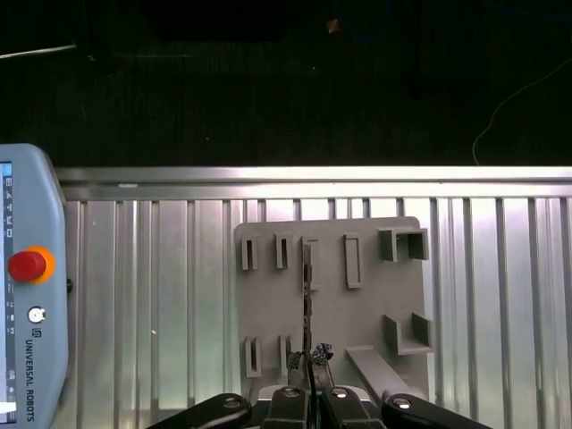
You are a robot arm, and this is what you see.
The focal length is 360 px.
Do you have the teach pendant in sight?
Yes
